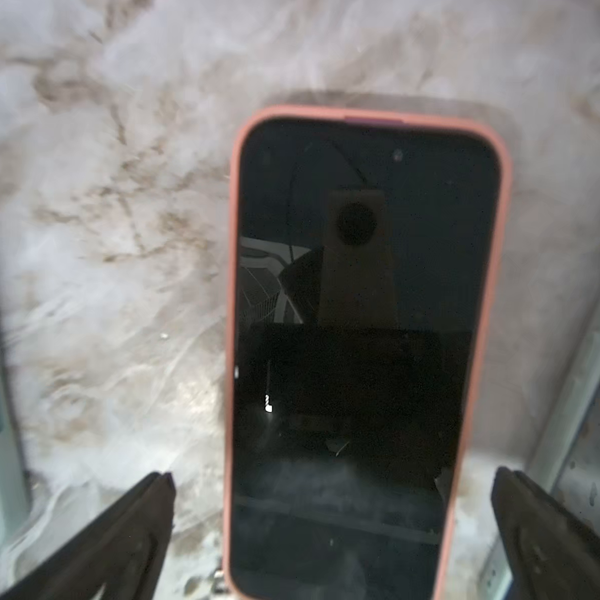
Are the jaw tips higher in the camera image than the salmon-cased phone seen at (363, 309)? no
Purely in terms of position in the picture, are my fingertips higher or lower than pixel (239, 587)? higher
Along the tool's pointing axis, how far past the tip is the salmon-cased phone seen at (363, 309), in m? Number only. 0.022
